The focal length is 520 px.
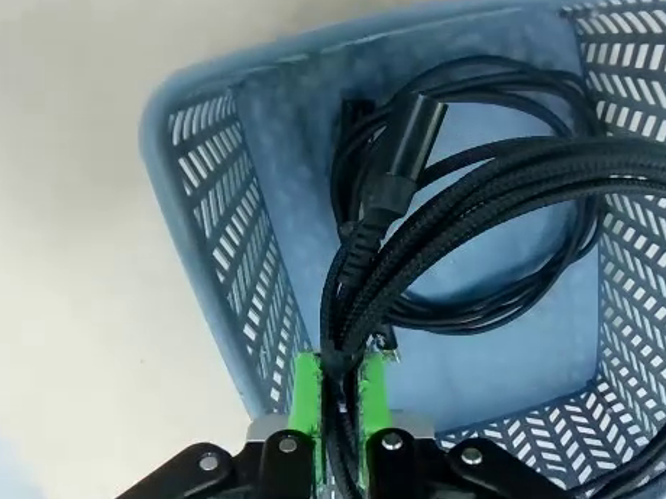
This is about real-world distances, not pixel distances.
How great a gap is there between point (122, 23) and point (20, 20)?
0.226 ft

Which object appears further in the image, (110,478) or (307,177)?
(110,478)

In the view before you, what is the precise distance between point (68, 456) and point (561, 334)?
40.7 cm

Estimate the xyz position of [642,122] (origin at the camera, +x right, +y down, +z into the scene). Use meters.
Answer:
(0.156, -0.064, 0.227)

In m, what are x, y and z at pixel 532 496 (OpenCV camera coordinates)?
(0.036, 0.046, 0.084)

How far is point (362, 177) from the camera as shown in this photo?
28.0cm

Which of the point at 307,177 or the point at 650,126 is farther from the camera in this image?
the point at 307,177

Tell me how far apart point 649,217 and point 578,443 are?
172mm

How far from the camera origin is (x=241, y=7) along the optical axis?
26.0 cm

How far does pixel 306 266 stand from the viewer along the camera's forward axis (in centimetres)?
31.8

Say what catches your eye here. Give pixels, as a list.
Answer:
- braided strands (534, 172)

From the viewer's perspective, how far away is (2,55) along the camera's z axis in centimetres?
25.9

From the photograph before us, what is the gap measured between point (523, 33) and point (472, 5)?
0.451 feet

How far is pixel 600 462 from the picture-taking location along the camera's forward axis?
300mm

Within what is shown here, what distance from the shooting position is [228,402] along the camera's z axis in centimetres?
36.4

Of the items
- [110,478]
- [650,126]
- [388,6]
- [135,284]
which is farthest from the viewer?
[110,478]

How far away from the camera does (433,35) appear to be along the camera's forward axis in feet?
0.87

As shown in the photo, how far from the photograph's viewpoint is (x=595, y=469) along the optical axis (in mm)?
297
